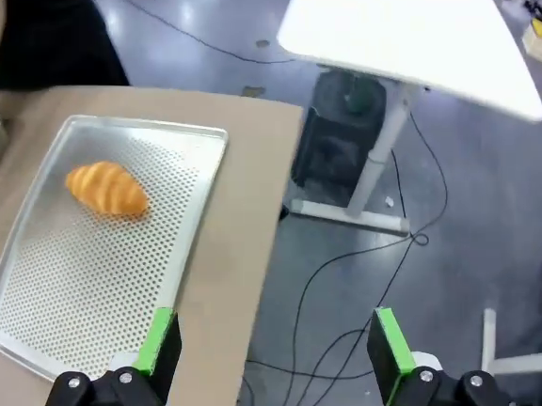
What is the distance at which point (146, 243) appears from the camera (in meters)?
0.425

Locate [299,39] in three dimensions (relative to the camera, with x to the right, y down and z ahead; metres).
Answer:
(0.055, -0.321, 0.616)

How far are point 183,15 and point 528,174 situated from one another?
2.451 m

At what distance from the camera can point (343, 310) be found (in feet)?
4.087

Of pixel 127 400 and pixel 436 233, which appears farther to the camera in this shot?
pixel 436 233

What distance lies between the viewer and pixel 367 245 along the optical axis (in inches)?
53.62

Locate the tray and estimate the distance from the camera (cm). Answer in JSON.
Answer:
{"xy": [87, 269], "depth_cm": 40.9}

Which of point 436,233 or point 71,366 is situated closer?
point 71,366

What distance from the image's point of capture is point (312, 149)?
1.288m

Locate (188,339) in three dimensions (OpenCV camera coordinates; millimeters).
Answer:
(-98, 161, 372)

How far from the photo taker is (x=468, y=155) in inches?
61.76

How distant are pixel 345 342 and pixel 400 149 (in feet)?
3.113

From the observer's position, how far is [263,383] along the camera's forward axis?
1.127 meters

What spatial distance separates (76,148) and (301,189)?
1097 millimetres

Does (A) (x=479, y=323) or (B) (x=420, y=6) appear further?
(A) (x=479, y=323)

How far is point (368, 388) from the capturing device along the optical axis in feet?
3.627

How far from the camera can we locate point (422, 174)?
1.515 metres

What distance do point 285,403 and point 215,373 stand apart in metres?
0.919
